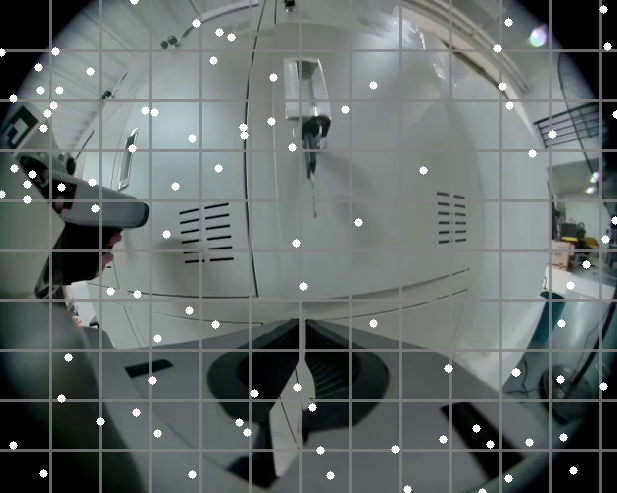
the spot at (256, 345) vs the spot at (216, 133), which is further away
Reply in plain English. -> I'd go with the spot at (216, 133).
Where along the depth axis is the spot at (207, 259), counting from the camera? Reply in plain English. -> Depth: 5.5 inches.
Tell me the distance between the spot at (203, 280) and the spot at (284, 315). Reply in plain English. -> They're about 3.9 inches apart.
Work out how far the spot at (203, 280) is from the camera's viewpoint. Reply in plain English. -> 5.6 inches.
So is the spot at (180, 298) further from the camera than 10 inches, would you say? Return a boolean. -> False
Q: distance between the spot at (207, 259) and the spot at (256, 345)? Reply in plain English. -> Roughly 4.5 inches in a straight line.
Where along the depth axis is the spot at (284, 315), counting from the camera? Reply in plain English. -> Looks like 5.7 inches.
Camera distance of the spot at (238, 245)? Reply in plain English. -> Maybe 5.5 inches.
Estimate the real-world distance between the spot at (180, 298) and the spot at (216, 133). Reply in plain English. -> ~7.9 inches
